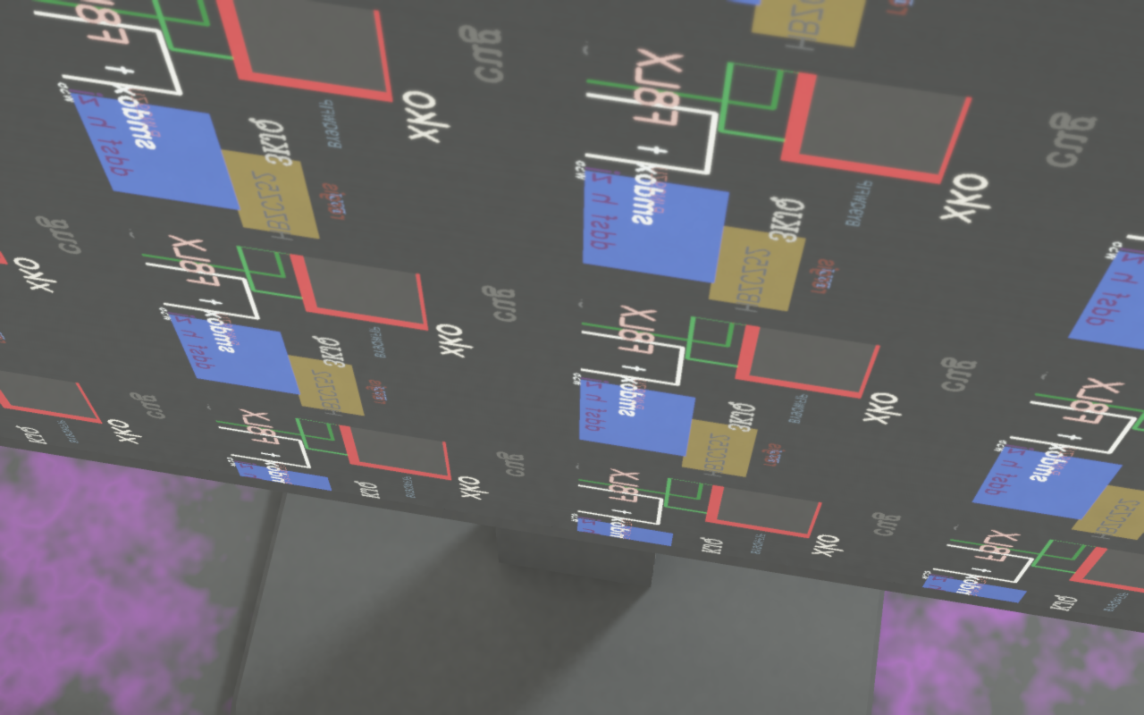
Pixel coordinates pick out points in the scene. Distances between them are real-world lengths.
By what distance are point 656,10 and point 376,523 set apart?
1.255ft

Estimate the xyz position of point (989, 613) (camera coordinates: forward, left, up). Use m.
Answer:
(0.688, -0.150, -0.092)

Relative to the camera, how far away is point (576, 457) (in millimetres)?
546

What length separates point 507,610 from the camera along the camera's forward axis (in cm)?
67.8

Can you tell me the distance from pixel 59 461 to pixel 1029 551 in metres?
0.359

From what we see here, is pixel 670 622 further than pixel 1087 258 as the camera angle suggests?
Yes

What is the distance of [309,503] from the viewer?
0.693 m

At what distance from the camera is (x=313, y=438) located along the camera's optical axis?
0.570 metres

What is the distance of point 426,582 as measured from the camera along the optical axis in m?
0.682

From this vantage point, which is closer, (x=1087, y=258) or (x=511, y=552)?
(x=1087, y=258)

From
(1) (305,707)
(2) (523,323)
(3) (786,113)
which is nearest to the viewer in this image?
(3) (786,113)

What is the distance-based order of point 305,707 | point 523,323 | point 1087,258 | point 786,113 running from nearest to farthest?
point 786,113
point 1087,258
point 523,323
point 305,707

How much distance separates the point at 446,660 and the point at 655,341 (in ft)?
0.791

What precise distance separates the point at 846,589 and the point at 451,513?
0.511ft

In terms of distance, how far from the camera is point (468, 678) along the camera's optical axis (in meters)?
0.668

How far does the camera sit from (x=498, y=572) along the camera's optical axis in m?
0.683

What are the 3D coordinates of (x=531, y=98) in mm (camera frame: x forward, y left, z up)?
(372, 8, 50)

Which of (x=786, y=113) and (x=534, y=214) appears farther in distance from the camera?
(x=534, y=214)

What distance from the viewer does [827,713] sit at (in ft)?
2.176

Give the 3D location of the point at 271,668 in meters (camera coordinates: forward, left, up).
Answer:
(0.669, 0.105, -0.109)

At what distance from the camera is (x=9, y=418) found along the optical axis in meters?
0.600

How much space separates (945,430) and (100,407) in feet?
0.832

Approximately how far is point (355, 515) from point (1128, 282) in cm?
35.9
